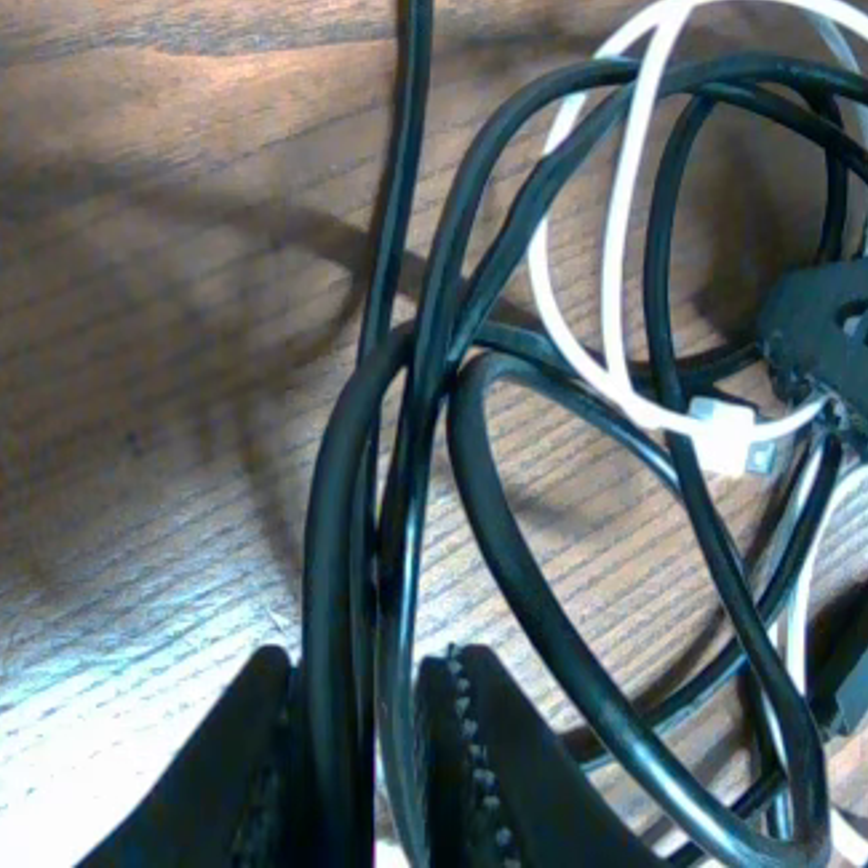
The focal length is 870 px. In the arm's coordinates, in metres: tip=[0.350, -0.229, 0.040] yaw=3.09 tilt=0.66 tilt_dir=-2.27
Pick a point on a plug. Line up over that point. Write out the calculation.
Plug: at (861, 663)
Where the gripper would land: (242, 612)
Gap right in the image ≈ 0.139 m
Gap up in the image ≈ -0.021 m
Image right, in the arm's axes = (cos(yaw), sin(yaw)) = (cos(3.09), sin(3.09)) = (-0.999, 0.052)
Image up, in the arm's axes = (-sin(yaw), cos(yaw)) = (-0.052, -0.999)
Move = gap right × image right + gap up × image up = 0.139 × (-0.999, 0.052) + (-0.021) × (-0.052, -0.999) = (-0.138, 0.028) m
Goal = tip + move = (0.350, -0.229) + (-0.138, 0.028) = (0.212, -0.201) m
Distance to move = √((-0.138)² + 0.028²) = 0.141 m
Lined up before moving (within 0.02 m)? 0.141 ≥ 0.02, so no
